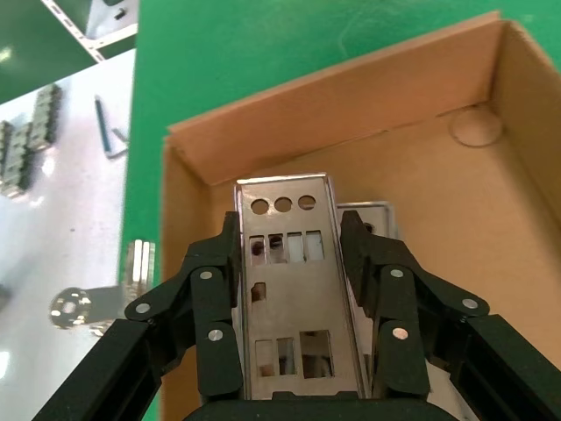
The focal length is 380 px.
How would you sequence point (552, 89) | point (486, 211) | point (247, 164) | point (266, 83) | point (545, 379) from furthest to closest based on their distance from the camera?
point (266, 83) → point (247, 164) → point (486, 211) → point (552, 89) → point (545, 379)

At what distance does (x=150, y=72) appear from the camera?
0.345m

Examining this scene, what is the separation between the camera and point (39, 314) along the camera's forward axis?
390 millimetres

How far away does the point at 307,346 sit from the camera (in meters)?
0.142

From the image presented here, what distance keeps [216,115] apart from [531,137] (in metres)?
0.156

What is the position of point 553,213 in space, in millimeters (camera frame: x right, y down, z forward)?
(131, 1, 187)

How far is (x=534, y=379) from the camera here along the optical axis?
0.273ft

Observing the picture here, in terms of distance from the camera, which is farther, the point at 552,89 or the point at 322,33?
the point at 322,33

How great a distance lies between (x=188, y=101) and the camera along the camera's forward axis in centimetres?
31.3

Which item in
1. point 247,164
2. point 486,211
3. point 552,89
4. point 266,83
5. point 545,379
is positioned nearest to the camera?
point 545,379

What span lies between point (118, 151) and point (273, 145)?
12.40 inches

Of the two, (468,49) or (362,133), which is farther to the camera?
(362,133)

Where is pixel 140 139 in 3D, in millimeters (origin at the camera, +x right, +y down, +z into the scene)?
(-114, -58, 307)

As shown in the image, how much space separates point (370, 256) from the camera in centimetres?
13.0

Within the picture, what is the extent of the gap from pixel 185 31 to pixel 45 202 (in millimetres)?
281

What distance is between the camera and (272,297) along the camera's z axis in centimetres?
15.1

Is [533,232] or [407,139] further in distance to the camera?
[407,139]

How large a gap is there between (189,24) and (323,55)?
0.492 ft

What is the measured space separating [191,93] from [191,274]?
0.766 feet

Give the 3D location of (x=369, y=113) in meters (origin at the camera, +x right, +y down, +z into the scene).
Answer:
(0.050, -0.054, 0.217)

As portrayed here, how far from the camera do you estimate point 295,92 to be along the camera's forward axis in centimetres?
19.6

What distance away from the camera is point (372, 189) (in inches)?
8.75

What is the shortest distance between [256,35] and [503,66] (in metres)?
0.205
